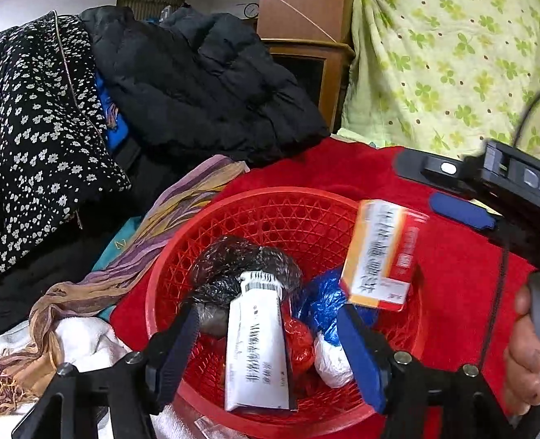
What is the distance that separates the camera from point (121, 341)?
0.268m

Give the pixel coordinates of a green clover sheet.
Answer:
(455, 68)

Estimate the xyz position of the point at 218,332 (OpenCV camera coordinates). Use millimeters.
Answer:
(-47, 101, 208)

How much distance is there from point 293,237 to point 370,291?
0.141 m

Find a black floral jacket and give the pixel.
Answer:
[12, 146]

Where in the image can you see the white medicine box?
[256, 347]

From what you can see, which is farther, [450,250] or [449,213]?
[450,250]

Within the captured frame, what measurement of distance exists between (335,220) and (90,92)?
396 mm

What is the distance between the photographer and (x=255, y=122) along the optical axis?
52.9cm

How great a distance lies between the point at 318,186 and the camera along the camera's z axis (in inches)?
21.85

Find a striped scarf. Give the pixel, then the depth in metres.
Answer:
(135, 257), 0.291 metres

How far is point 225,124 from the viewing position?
0.445m

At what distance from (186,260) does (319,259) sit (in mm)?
158

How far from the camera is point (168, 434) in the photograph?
0.556 feet

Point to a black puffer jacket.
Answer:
(201, 84)

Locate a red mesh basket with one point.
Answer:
(267,216)

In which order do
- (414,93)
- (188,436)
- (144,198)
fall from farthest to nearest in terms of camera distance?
(414,93) > (144,198) > (188,436)

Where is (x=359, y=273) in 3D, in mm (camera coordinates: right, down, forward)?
(67, 39, 177)

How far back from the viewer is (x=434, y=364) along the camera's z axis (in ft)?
0.779

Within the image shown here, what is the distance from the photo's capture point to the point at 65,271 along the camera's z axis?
0.882 feet

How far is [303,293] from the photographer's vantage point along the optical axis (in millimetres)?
250

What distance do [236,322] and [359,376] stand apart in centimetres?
12.5

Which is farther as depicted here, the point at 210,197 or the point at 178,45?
the point at 178,45
